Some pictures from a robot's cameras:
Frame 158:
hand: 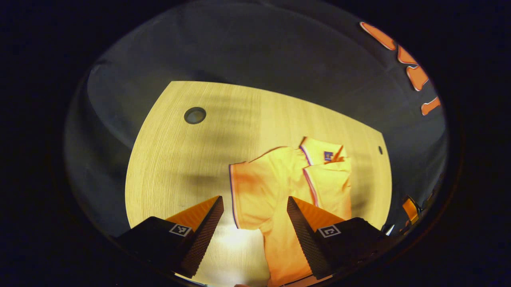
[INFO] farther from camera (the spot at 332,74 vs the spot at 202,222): The spot at 332,74
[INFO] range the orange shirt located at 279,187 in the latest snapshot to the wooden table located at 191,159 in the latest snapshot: 0.208 m
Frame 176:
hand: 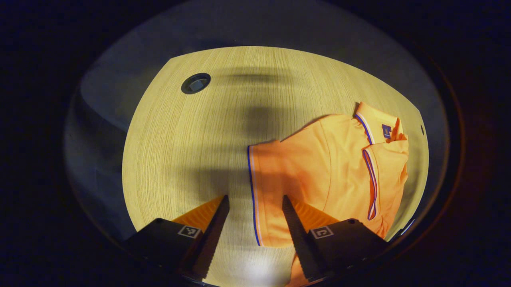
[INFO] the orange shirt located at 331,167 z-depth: 0.148 m
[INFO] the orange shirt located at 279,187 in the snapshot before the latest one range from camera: 0.271 m
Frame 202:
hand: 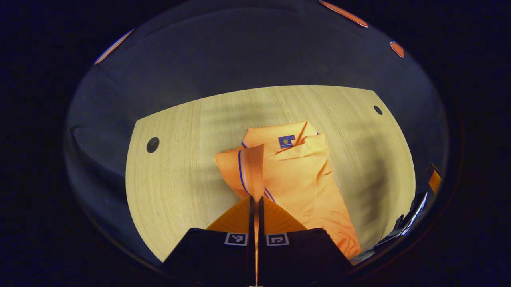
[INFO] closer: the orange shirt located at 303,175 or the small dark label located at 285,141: The orange shirt
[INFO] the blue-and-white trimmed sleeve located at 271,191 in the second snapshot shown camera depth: 0.144 m
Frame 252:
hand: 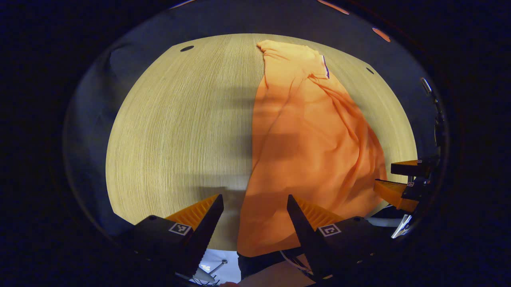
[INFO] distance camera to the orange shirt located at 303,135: 0.203 m
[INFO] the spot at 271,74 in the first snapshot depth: 0.297 m
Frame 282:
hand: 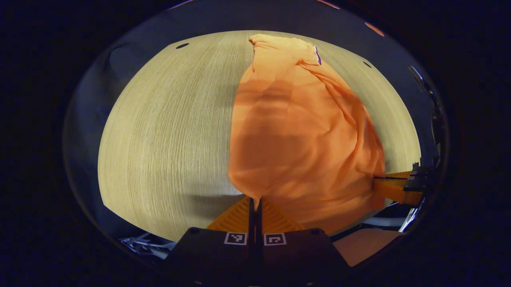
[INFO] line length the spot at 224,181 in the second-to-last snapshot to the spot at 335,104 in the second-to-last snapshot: 0.275 m
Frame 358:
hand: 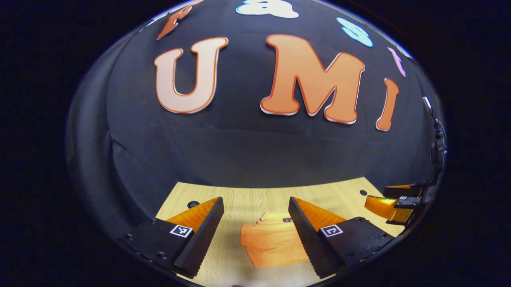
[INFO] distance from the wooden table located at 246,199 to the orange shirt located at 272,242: 0.254 m
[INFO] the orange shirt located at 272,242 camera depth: 0.261 m
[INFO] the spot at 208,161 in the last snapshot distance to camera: 0.440 m
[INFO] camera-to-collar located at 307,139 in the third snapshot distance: 0.281 m
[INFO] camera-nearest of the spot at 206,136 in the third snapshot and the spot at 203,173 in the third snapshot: The spot at 203,173 in the third snapshot
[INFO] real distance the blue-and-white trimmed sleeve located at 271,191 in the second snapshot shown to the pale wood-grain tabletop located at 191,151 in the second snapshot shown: 0.120 m
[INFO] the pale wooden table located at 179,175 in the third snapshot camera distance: 0.271 m
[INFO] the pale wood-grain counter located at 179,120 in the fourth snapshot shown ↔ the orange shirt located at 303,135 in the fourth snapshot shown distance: 0.224 m
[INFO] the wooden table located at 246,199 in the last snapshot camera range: 0.495 m
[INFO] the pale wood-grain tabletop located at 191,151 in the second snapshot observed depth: 0.159 m
